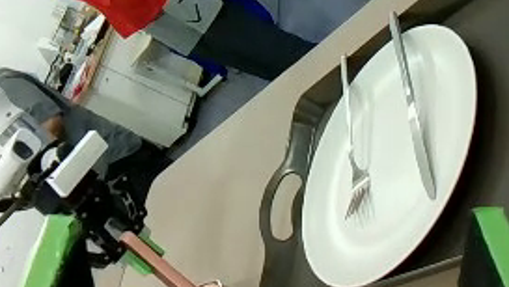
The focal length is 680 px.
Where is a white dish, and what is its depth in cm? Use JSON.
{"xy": [349, 250], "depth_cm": 58.8}
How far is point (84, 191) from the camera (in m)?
0.72
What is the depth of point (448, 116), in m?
0.55
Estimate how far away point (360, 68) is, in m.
0.74
